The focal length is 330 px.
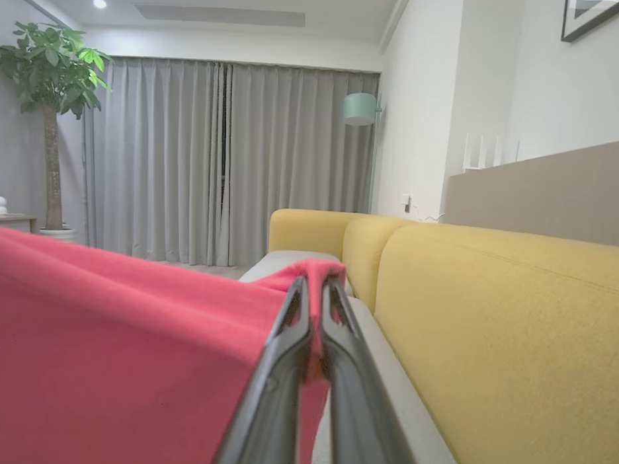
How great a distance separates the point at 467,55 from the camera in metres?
1.475

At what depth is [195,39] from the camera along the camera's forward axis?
3.271 metres

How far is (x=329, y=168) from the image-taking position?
11.148ft

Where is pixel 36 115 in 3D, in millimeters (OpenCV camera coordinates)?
(-2310, -988, 2785)

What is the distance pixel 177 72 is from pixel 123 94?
593mm

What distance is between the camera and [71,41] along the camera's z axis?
2679 millimetres

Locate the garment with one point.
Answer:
(88, 340)

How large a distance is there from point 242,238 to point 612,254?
3228mm

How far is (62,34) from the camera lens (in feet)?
8.665

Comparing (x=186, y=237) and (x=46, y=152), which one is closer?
(x=46, y=152)

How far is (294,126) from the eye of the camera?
11.070ft

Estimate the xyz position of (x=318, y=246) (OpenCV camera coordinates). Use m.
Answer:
(0.070, 0.112, 2.538)

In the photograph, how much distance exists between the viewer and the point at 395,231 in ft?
4.271

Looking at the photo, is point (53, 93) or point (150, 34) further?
point (150, 34)

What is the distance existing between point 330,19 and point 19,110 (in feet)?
8.773

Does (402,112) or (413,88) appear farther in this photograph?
(402,112)

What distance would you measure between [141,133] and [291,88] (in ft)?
5.177

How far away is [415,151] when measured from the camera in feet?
6.521
